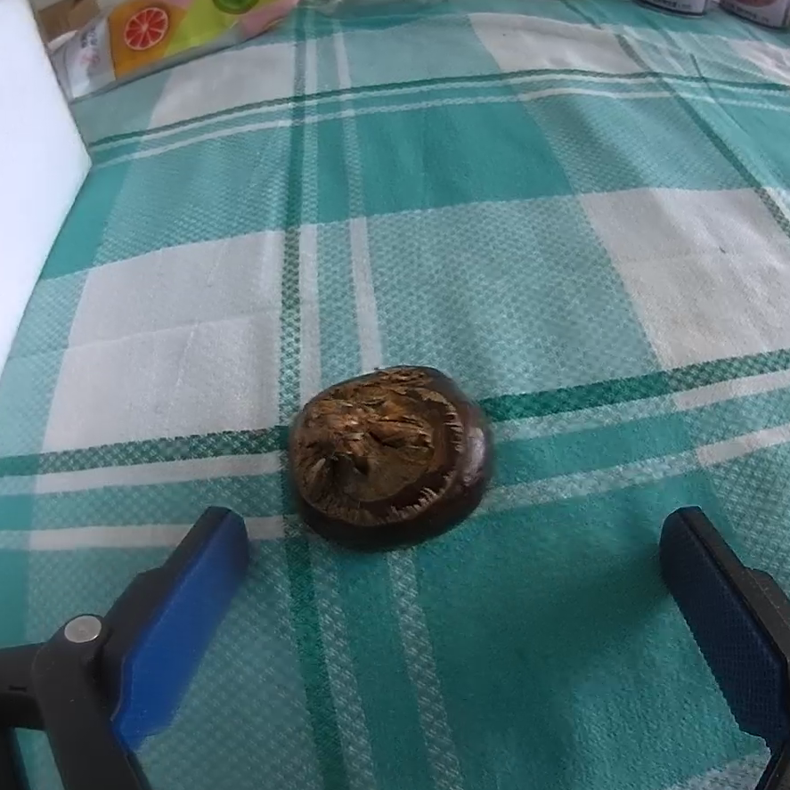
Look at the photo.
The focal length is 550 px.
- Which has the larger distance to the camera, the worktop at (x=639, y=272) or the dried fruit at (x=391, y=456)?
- The worktop.
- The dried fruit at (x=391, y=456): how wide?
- 41mm.
